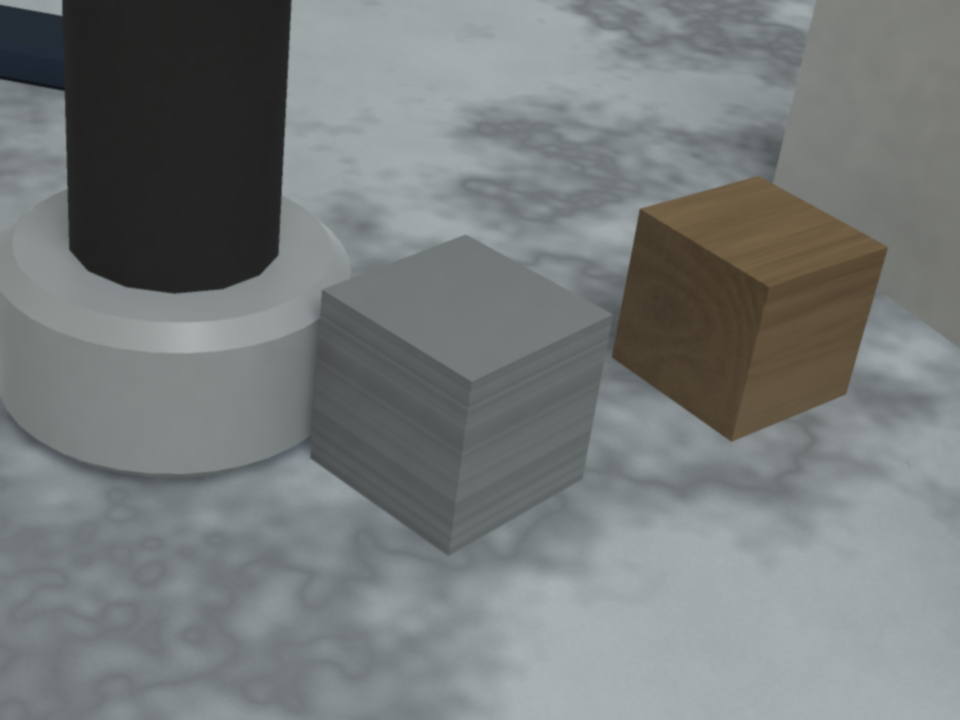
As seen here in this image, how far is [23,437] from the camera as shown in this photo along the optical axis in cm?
30.4

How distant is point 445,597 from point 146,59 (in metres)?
0.108

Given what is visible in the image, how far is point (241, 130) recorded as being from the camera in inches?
10.92

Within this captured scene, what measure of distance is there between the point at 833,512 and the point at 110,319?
14.7 centimetres

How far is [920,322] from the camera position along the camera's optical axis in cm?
38.6

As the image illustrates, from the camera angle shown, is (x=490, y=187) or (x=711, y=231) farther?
(x=490, y=187)

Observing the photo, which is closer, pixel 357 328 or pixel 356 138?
pixel 357 328

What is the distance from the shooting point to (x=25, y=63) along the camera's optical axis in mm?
441

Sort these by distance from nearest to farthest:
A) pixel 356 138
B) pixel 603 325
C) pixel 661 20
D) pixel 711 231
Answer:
1. pixel 603 325
2. pixel 711 231
3. pixel 356 138
4. pixel 661 20

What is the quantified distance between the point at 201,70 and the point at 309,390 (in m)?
0.067

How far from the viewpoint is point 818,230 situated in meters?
0.336

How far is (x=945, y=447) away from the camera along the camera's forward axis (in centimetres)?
33.9

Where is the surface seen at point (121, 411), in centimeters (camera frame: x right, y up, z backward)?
(-6.6, -0.9, -28.5)

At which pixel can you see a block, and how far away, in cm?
(456, 389), 27.1 cm

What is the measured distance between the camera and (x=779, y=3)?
0.589 metres

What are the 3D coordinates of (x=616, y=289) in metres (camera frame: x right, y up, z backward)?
(0.034, 0.017, -0.383)

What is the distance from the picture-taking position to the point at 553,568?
289 millimetres
